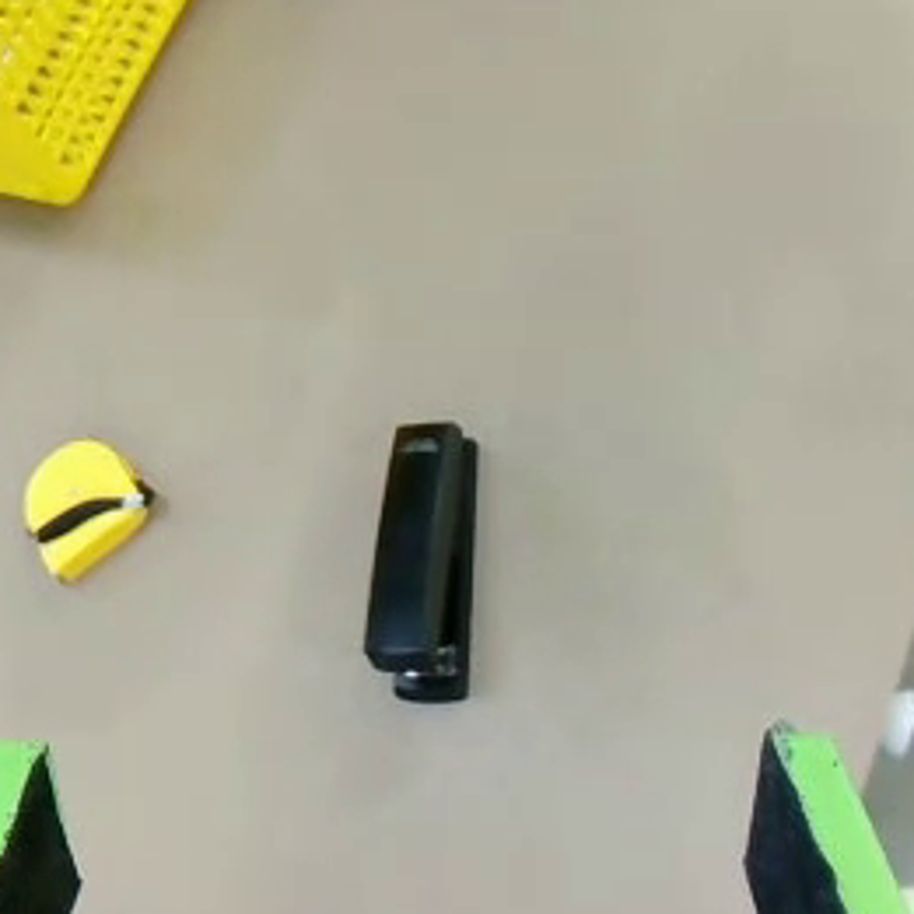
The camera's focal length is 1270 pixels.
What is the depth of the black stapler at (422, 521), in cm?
54.9
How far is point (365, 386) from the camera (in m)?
0.61
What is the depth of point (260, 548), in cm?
59.9
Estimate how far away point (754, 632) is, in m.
0.51
